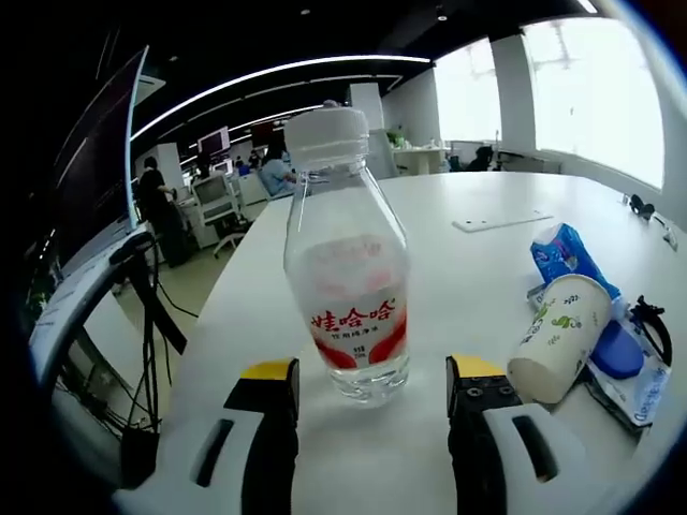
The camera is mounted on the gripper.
Is the surface at (447, 238) out past 30 inches from the camera? no
Distance of the surface at (351, 230) relative to the surface at (237, 293)? about 11.5 inches
Tell me: the surface at (178, 202) or the surface at (541, 294), which is nearer the camera? the surface at (541, 294)
Determine whether the surface at (486, 397) is located at a distance greater than 5 inches from the camera. no
Which would the camera see as farther away: the surface at (351, 230) or the surface at (237, 293)? the surface at (237, 293)
Compute the depth of the surface at (183, 254) in camera coordinates. about 97.1 inches
Could you work out the distance between the surface at (486, 397) and the surface at (183, 254)? about 141.4 inches
